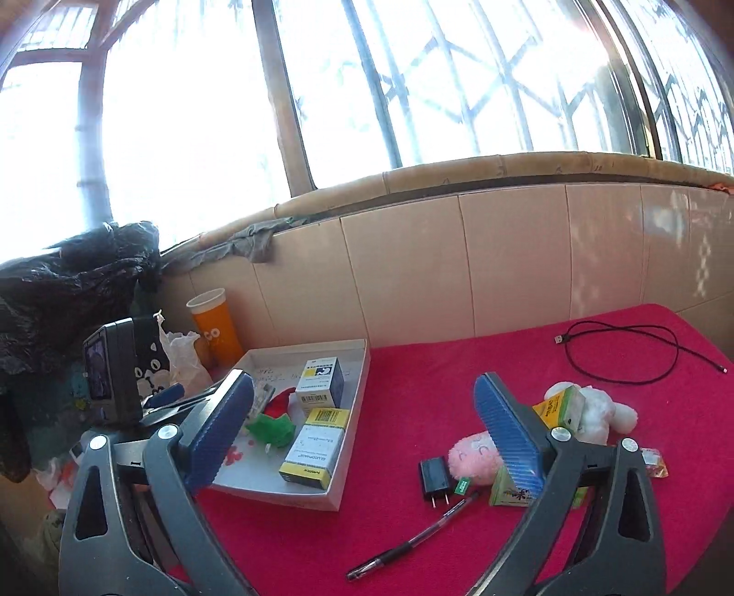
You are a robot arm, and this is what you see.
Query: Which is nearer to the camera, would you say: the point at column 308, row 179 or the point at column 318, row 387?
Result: The point at column 318, row 387
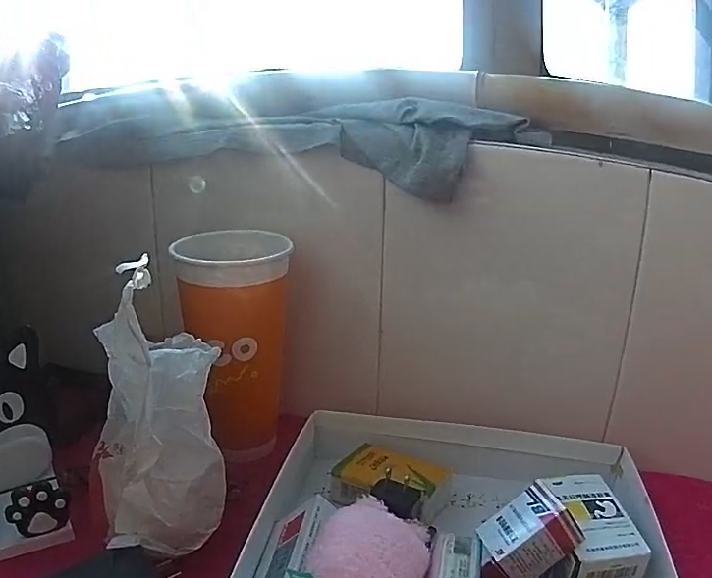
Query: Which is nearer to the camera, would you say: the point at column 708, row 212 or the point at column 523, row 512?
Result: The point at column 523, row 512
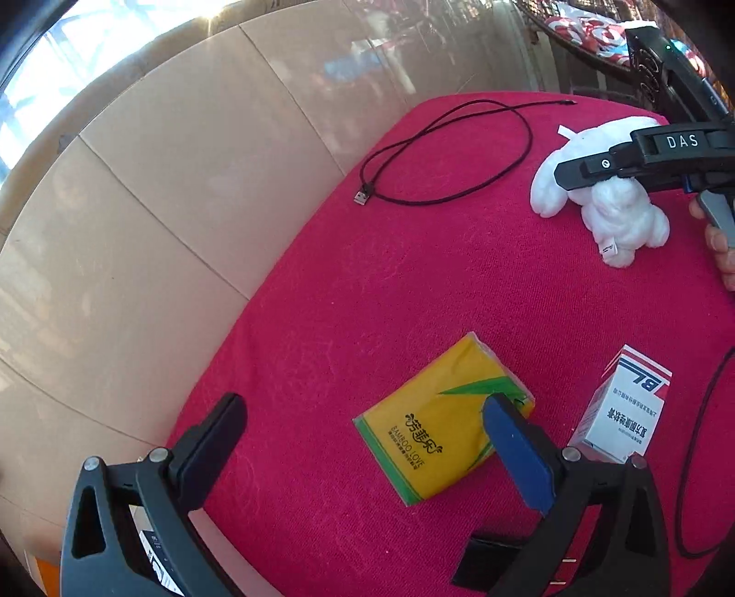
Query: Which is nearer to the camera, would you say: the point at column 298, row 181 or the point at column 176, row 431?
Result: The point at column 176, row 431
